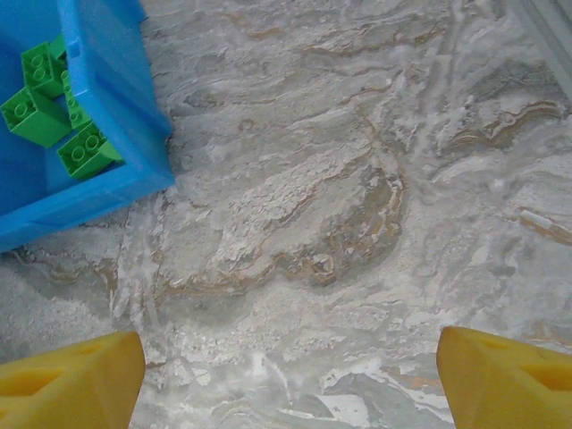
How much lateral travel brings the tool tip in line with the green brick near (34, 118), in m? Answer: 0.222 meters to the left
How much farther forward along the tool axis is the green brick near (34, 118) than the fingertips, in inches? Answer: 9.5 inches
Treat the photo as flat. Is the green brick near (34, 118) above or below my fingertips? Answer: above
